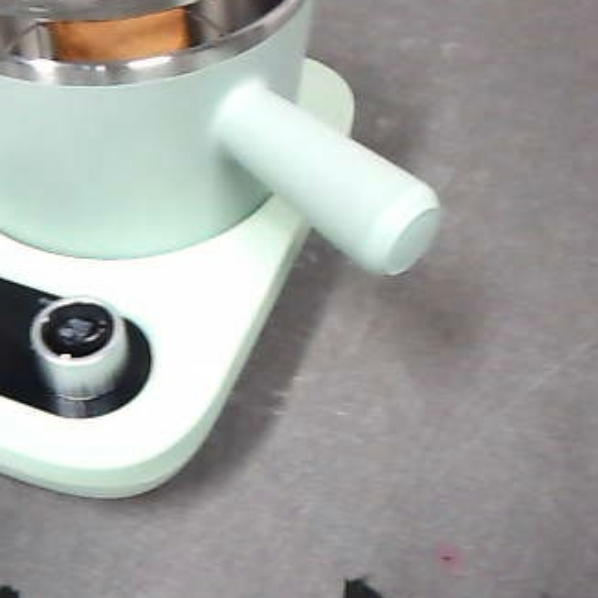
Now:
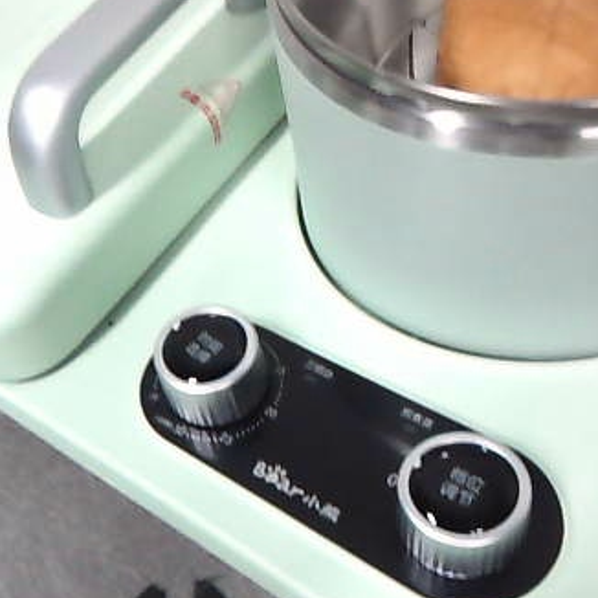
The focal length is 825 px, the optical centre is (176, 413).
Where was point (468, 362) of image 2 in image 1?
[85, 264]
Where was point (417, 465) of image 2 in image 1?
[46, 320]
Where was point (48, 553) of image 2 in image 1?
out of view
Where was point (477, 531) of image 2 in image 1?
[89, 354]
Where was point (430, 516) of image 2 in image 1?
[57, 352]
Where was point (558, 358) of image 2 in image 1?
[145, 256]
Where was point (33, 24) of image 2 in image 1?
out of view
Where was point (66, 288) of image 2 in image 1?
out of view
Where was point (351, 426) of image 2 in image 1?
[1, 313]
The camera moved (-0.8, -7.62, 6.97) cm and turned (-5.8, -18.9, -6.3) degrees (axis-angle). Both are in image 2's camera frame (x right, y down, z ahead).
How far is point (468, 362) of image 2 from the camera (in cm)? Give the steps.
Same point in image 1: (85, 264)
Lens distortion: small
Without the rotation = (85, 264) rotated by (5.8, 18.9, 6.3) degrees = (384, 177)
Shift in y = 177 - 362 = -185 px
Pixels from centre = 177 - 413 = -236 px
Depth = (focal length × move down - pixels from centre × move ahead) / shift = (825 × (-7.62) - (-236) × 6.97) / (-185) = (-6286.5 - (-1644.92)) / (-185) = -4641.58 / (-185) = 25.1 cm
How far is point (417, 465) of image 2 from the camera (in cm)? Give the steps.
Same point in image 1: (46, 320)
Lens distortion: small
Without the rotation = (46, 320) rotated by (5.8, 18.9, 6.3) degrees = (337, 234)
Shift in y = 234 - 465 = -231 px
Pixels from centre = 234 - 413 = -179 px
Depth = (focal length × move down - pixels from centre × move ahead) / shift = (825 × (-7.62) - (-179) × 6.97) / (-231) = (-6286.5 - (-1247.63)) / (-231) = -5038.87 / (-231) = 21.8 cm
